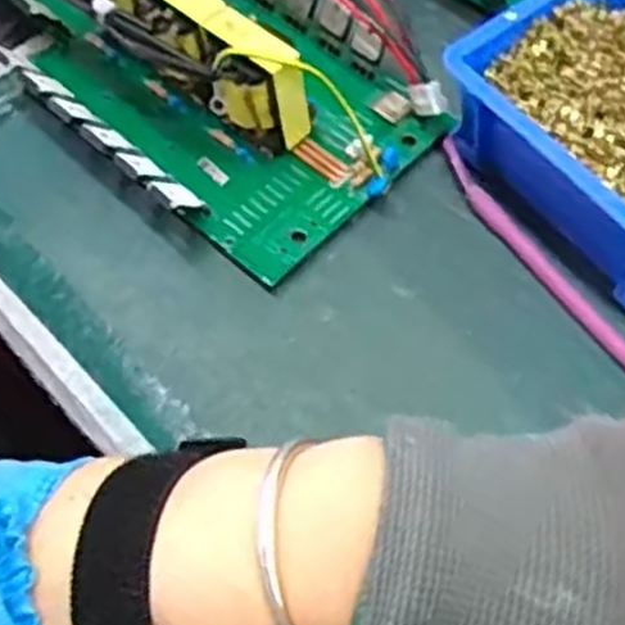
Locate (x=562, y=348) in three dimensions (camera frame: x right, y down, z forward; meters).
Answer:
(0.105, 0.015, 0.379)

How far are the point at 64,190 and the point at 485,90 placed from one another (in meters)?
0.20

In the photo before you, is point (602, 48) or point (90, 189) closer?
point (602, 48)

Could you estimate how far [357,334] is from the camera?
15.72 inches

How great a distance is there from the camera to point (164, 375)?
39.4 cm

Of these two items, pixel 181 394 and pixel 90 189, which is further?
pixel 90 189

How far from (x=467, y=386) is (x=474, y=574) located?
0.578 feet

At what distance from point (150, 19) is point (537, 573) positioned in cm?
31.8

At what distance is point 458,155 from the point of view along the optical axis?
1.392 ft

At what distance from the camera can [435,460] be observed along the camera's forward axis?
0.23 meters

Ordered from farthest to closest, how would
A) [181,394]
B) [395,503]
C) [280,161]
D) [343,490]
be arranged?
[280,161]
[181,394]
[343,490]
[395,503]

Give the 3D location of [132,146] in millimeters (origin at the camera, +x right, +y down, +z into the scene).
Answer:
(-81, -75, 434)

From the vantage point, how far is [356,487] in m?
0.25

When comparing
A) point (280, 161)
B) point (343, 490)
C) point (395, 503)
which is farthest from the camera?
point (280, 161)

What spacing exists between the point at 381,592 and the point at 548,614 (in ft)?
0.13

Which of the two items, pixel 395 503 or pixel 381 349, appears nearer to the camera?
pixel 395 503

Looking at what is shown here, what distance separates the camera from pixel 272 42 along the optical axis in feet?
1.32

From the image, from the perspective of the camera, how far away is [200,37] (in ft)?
1.40

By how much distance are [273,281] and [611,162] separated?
0.494 feet

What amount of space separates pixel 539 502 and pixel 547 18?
0.26 m

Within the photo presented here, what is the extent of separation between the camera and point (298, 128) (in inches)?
16.86

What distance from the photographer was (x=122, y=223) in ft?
1.44

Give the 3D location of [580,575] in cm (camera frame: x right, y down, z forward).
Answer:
(6.3, 6.2, 21.2)
